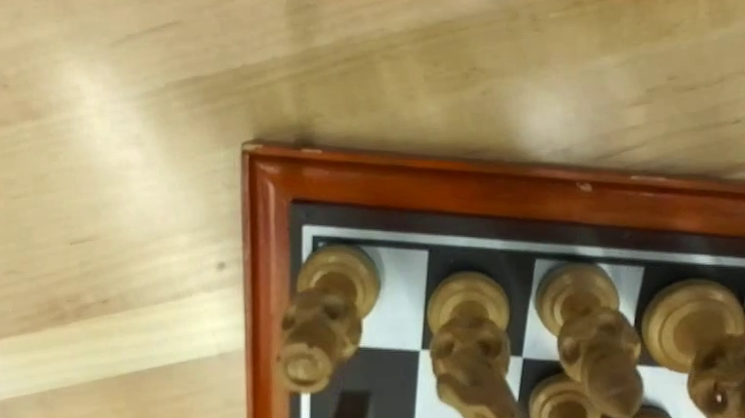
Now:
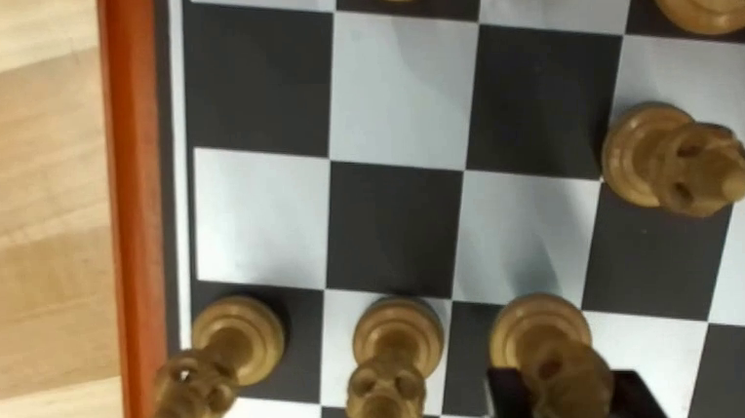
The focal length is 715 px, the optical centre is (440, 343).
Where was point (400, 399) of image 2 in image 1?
out of view
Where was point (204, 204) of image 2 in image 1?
out of view
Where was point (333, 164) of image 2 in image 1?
out of view
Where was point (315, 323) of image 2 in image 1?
out of view
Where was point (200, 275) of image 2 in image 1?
out of view
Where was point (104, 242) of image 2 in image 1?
out of view
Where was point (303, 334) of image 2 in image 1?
out of view
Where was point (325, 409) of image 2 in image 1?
out of view
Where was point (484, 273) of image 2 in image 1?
out of view
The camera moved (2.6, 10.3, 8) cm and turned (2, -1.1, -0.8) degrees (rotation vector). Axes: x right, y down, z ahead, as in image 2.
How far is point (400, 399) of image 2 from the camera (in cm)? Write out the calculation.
Match in image 1: out of view, so can't triangulate
Estimated depth ≈ 18.0 cm
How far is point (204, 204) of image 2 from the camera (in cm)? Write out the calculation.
Match in image 1: out of view, so can't triangulate
Estimated depth ≈ 21.6 cm
